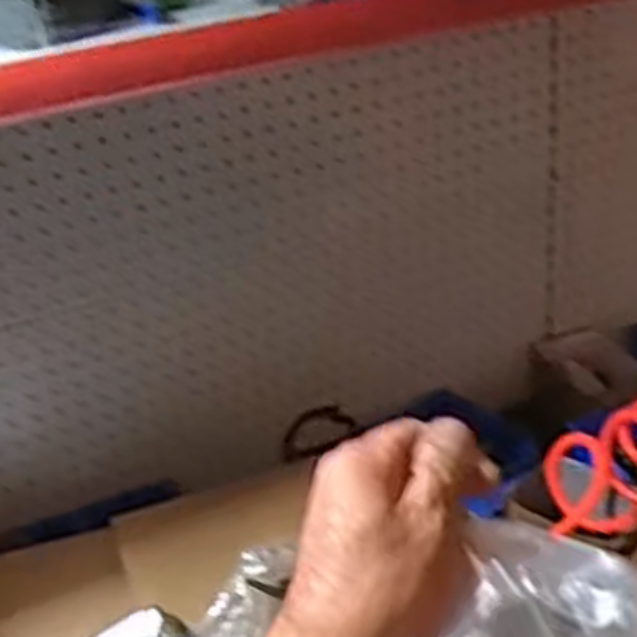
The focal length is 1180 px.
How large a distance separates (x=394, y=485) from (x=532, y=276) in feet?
3.496

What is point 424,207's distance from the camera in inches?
56.23

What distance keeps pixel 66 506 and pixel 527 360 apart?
2.012 ft

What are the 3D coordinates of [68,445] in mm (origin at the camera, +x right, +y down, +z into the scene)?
(-273, 140, 1297)

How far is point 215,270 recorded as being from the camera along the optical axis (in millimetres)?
1327

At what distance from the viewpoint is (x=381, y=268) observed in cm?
142.9

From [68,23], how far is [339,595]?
2.011 feet

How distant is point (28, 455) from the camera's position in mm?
1296

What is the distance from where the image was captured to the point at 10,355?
1252 mm

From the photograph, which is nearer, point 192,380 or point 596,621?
point 596,621

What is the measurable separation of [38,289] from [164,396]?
0.191m

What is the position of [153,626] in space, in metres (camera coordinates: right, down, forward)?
(-0.152, 0.284, 1.074)

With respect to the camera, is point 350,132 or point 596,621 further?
point 350,132

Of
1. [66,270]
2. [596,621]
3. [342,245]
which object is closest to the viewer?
[596,621]

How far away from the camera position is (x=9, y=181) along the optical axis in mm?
1198

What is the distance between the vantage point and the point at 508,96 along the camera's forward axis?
141.6 cm

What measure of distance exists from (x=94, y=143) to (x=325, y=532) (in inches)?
32.54

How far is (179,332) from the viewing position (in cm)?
132.3

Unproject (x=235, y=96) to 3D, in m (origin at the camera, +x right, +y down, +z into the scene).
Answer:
(-0.084, -0.224, 1.251)

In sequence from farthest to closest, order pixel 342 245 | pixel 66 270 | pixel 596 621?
1. pixel 342 245
2. pixel 66 270
3. pixel 596 621

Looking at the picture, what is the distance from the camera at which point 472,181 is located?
143.9cm

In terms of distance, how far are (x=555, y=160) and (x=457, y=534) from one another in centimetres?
105.6

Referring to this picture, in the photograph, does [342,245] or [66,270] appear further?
[342,245]
